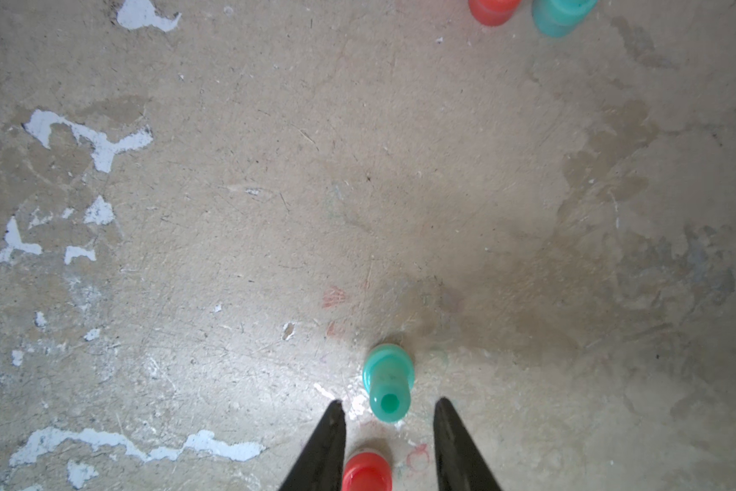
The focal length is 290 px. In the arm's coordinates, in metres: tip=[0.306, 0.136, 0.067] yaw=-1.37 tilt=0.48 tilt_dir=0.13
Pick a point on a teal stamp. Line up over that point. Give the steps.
Teal stamp: at (388, 382)
Spot straight below the gripper: (387, 383)
Gap right in the picture ~ 0.000 m
Gap up in the picture ~ 0.001 m
Picture right, in the arm's axes = (cos(yaw), sin(yaw)) = (cos(-1.37), sin(-1.37)) = (0.199, -0.980)
Picture up, in the arm's axes = (-sin(yaw), cos(yaw)) = (0.980, 0.199)
Move = gap right * picture right + gap up * picture up = 0.000 * (0.199, -0.980) + 0.001 * (0.980, 0.199) = (0.001, 0.000) m
Target = tip + move = (0.306, 0.136) + (0.001, 0.000) = (0.307, 0.136) m
Length of the move = sqrt(0.001**2 + 0.000**2) = 0.001 m
Lined up before the move (within 0.02 m)? 0.001 < 0.02, so yes
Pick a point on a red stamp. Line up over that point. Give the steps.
Red stamp: at (366, 480)
Spot straight below the gripper: (387, 383)
Gap right in the picture ~ -0.009 m
Gap up in the picture ~ -0.049 m
Picture right, in the arm's axes = (cos(yaw), sin(yaw)) = (cos(-1.37), sin(-1.37)) = (0.199, -0.980)
Picture up, in the arm's axes = (-sin(yaw), cos(yaw)) = (0.980, 0.199)
Move = gap right * picture right + gap up * picture up = -0.009 * (0.199, -0.980) + (-0.049) * (0.980, 0.199) = (-0.050, -0.001) m
Target = tip + move = (0.306, 0.136) + (-0.050, -0.001) = (0.256, 0.135) m
Length of the move = sqrt((-0.050)**2 + (-0.001)**2) = 0.050 m
Lined up before the move (within 0.02 m)? 0.050 >= 0.02, so no
